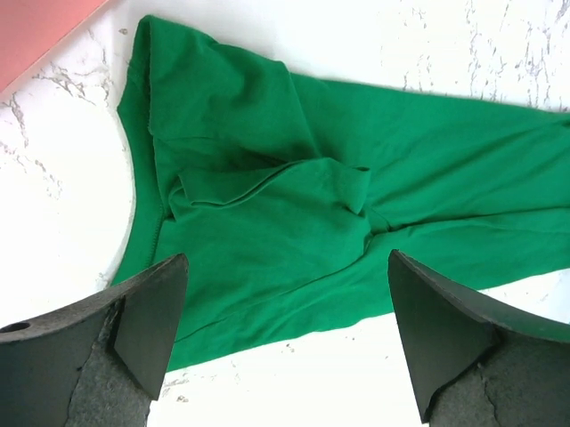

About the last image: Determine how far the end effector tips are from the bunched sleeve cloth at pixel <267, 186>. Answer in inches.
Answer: ~4.3 in
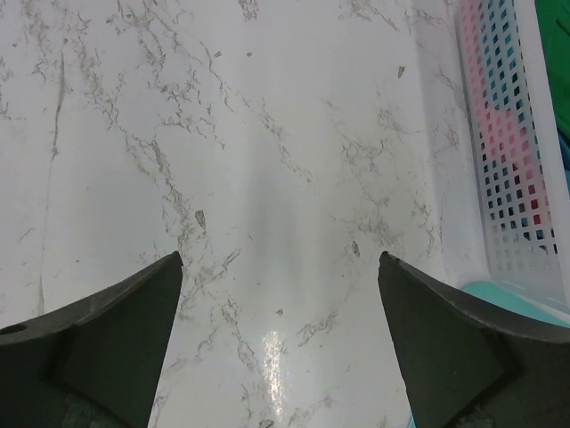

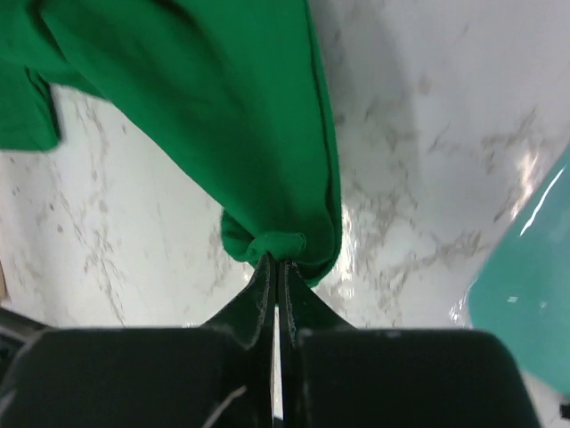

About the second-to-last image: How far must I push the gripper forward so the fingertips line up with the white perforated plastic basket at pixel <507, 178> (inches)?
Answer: ~4.4 in
